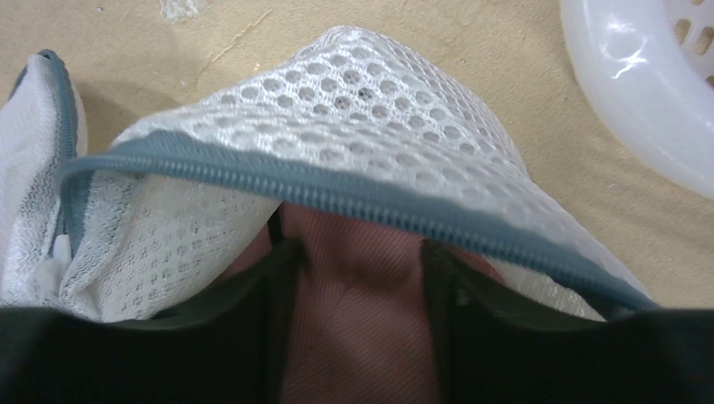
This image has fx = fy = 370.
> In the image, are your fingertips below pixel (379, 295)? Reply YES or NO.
NO
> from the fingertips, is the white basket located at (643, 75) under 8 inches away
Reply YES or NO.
YES
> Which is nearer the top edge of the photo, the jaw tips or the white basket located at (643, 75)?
the white basket located at (643, 75)
